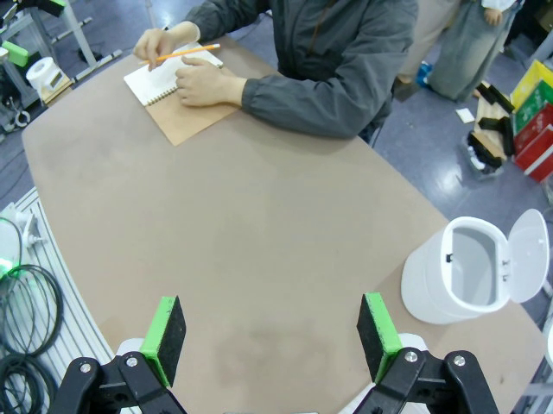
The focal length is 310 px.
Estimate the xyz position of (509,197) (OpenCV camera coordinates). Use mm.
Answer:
(1487, -100, 1615)

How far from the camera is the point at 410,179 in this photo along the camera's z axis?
5.337 ft

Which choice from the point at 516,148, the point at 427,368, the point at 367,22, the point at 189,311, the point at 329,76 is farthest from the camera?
the point at 516,148

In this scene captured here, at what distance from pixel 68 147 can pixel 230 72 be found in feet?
1.335

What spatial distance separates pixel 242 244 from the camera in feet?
1.654

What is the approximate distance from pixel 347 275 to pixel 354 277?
0.012 metres

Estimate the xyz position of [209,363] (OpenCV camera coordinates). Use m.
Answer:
(-0.099, 0.224, 0.425)

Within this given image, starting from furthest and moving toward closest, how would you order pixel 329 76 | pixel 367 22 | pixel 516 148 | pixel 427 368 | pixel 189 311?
pixel 516 148
pixel 329 76
pixel 367 22
pixel 189 311
pixel 427 368

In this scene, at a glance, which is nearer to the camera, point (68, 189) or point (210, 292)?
point (210, 292)

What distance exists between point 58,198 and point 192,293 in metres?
0.352

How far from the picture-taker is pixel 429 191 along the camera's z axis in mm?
1607

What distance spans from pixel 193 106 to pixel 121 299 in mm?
411

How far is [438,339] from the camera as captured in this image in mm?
442

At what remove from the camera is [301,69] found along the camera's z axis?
0.704 metres

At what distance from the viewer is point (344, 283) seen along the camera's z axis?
48.2 centimetres

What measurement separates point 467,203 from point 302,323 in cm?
156.4

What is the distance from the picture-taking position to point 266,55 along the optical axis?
6.517 feet

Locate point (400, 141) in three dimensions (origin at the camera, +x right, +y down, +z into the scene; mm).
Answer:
(737, -426, 1736)

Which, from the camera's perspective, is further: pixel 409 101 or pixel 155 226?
pixel 409 101

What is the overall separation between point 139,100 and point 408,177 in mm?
1447

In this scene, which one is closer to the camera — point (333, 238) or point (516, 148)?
point (333, 238)

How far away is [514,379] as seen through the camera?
0.402m

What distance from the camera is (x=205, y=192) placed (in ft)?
1.775
